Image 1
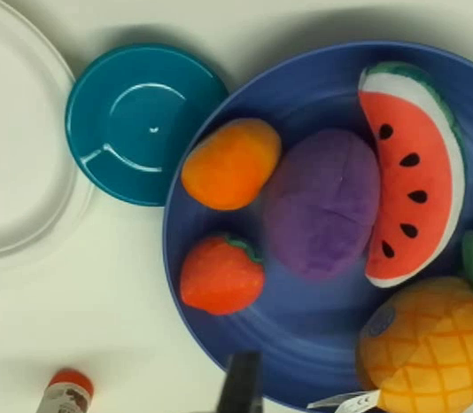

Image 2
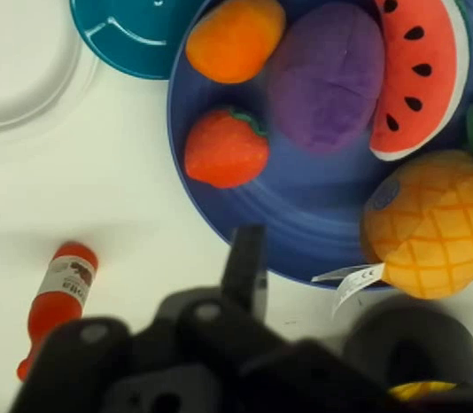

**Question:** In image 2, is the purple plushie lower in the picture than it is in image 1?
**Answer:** No

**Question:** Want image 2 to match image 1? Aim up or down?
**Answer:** Up

